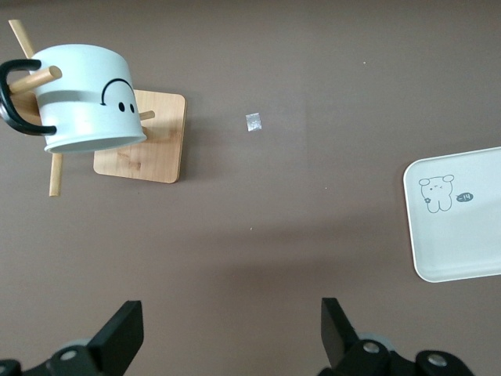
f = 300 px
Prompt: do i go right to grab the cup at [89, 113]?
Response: nope

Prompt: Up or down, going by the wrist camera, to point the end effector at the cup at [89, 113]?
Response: up

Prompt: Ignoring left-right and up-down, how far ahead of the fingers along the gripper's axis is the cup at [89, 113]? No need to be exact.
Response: 120 mm

